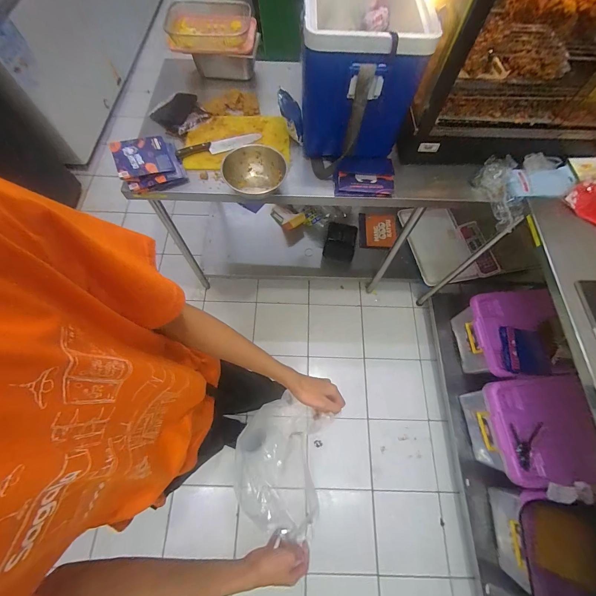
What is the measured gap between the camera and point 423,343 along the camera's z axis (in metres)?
1.526

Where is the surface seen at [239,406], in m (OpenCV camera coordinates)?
(-0.173, 0.323, 0.850)

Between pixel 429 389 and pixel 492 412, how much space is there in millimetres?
361

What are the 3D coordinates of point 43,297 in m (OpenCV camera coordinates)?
(-0.187, -0.001, 0.210)

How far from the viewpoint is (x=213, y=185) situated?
921 mm

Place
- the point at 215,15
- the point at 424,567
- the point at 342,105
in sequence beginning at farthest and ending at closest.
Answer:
the point at 424,567 > the point at 215,15 > the point at 342,105

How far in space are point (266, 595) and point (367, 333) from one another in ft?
4.035

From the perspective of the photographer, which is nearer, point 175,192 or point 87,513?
point 87,513

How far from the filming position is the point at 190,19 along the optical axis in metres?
1.072

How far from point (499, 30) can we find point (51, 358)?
1204 millimetres

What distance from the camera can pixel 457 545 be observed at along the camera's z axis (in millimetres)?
1225

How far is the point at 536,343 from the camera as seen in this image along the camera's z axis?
118.6cm

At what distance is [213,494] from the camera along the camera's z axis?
0.818m

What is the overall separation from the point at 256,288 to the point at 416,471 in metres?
1.206

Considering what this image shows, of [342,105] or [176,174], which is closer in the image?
[342,105]

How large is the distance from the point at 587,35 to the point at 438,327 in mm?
1118

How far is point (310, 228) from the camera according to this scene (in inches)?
63.13

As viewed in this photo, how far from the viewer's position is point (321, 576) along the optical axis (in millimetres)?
1218

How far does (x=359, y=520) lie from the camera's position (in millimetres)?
1288

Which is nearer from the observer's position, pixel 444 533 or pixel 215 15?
pixel 215 15

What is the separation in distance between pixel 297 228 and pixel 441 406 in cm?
118.2

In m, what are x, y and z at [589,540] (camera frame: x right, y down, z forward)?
(0.946, 0.789, 0.930)

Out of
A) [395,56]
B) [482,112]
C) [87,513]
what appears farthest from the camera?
[482,112]
